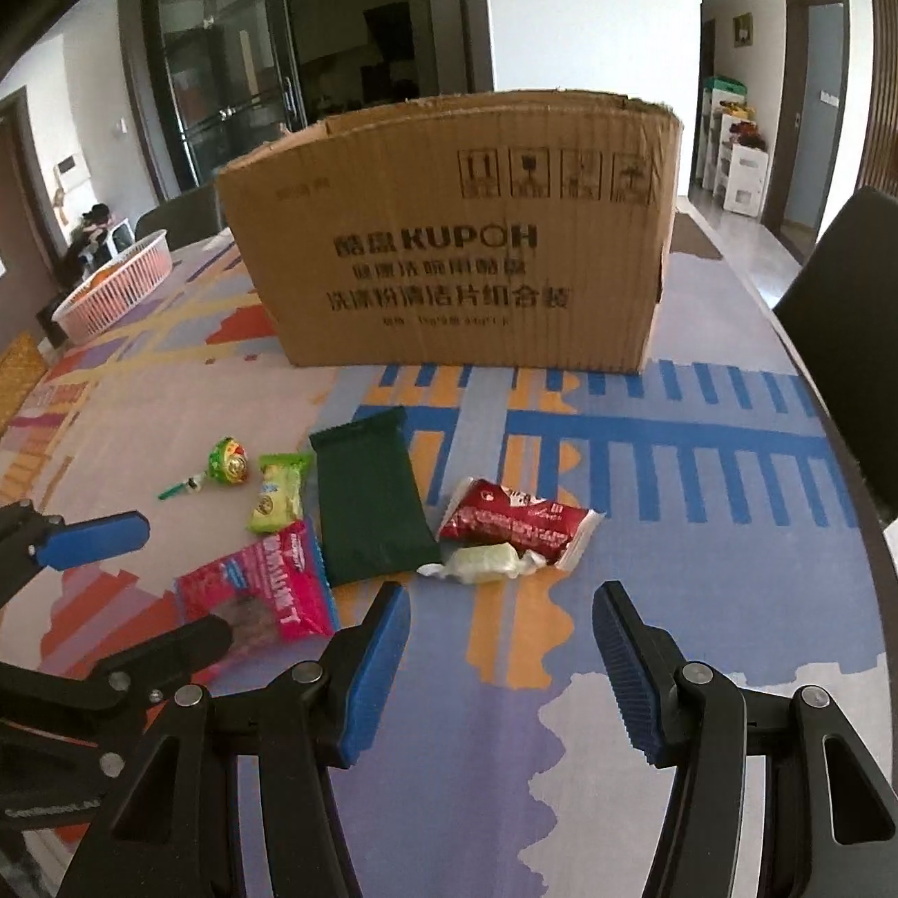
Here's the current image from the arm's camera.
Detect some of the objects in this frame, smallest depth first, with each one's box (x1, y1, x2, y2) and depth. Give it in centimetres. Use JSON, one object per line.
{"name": "red snack packet", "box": [174, 520, 334, 664], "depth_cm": 15.1}
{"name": "white wrapped candy", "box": [417, 543, 546, 584], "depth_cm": 15.6}
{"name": "red snack packet", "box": [439, 478, 603, 571], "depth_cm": 16.8}
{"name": "brown cardboard box", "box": [218, 91, 680, 372], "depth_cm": 16.9}
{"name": "dark green packet", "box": [309, 407, 441, 586], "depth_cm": 17.7}
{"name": "yellow-green candy packet", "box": [248, 453, 313, 534], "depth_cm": 18.5}
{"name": "dark chair", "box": [135, 184, 225, 251], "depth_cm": 60.6}
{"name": "white storage shelf", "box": [715, 144, 769, 217], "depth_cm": 225.4}

